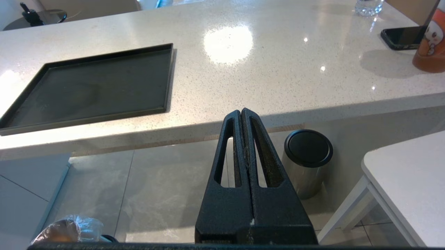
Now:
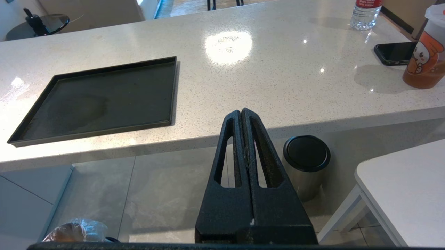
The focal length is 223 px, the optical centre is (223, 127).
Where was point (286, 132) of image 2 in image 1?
[289, 119]
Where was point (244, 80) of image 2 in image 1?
[244, 66]
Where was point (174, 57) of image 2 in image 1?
[170, 45]
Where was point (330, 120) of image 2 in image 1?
[335, 106]
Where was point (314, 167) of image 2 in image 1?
[316, 162]
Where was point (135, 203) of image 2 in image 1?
[133, 201]
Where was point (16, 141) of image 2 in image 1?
[2, 129]
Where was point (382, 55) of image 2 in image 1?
[390, 39]
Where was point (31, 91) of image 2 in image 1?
[20, 80]
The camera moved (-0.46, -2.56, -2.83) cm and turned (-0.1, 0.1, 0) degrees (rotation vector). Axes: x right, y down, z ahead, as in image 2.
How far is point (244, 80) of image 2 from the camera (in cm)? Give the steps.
Match in image 1: (244, 66)
Lens distortion: small
Without the rotation = (244, 66) rotated by (0.1, -0.1, 0) degrees = (244, 66)
Parallax in y = 66 - 80 = -14 px
Pixels from centre = 66 - 127 = -61 px
Depth = (focal length * move down - pixels from centre * move ahead) / parallax = (223 * (-2.56) - (-61) * (-2.83)) / (-14) = (-570.88 - 172.63) / (-14) = -743.51 / (-14) = 53.1 cm
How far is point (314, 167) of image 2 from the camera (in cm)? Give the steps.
Match in image 1: (316, 162)
Lens distortion: small
Without the rotation = (316, 162) rotated by (0.1, -0.1, 0) degrees = (316, 162)
Parallax in y = 162 - 167 = -5 px, too small to triangulate
Depth ≈ 92.7 cm
